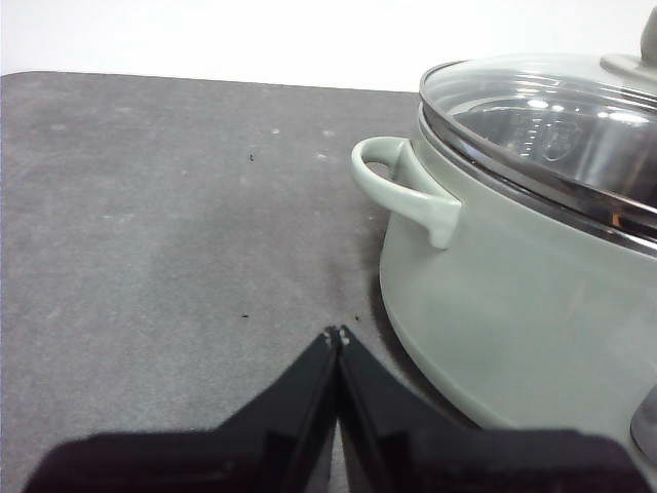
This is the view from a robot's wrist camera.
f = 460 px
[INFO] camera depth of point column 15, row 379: 24.7 cm
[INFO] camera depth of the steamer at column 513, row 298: 18.9 cm
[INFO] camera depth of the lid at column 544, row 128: 32.9 cm
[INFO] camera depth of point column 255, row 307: 30.8 cm
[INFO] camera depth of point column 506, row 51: 75.4 cm
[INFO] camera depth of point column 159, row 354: 26.9 cm
